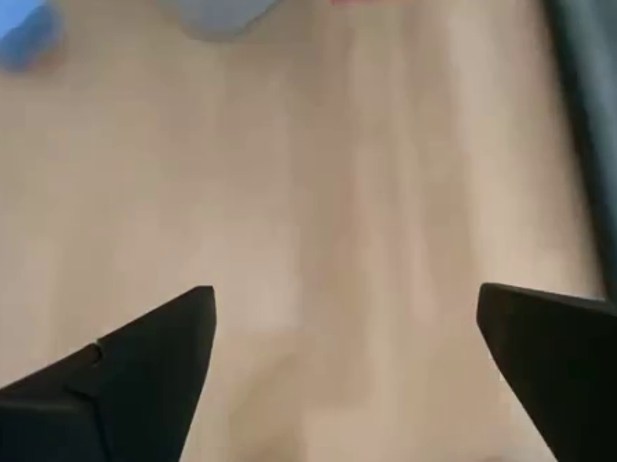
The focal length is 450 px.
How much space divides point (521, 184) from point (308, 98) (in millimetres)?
181

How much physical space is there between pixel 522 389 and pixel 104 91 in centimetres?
29.5

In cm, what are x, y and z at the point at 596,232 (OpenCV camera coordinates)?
(23.0, 0.1, 35.5)

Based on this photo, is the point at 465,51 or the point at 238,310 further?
the point at 465,51

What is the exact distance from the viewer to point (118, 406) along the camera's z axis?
64 mm

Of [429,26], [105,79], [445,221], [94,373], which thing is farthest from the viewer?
[429,26]

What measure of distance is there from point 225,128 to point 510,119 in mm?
232

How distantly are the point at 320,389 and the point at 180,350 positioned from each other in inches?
8.18

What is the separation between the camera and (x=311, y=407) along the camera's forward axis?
27.2 centimetres

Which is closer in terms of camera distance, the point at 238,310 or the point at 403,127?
the point at 238,310

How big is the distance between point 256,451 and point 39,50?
28.2 cm

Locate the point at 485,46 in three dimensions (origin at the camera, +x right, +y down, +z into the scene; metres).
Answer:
(0.152, -0.159, 0.384)

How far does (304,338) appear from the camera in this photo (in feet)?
0.93

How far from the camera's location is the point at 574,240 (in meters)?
0.35

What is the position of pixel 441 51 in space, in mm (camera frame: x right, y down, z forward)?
(110, -149, 370)

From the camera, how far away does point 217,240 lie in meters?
0.28

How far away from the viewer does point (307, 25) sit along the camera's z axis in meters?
0.34

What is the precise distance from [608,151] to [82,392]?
1.376 feet

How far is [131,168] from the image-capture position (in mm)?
283

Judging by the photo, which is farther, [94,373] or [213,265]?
[213,265]

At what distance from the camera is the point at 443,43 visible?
374 mm

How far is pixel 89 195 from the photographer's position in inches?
10.74

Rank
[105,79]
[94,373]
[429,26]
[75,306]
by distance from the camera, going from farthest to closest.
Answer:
[429,26]
[105,79]
[75,306]
[94,373]
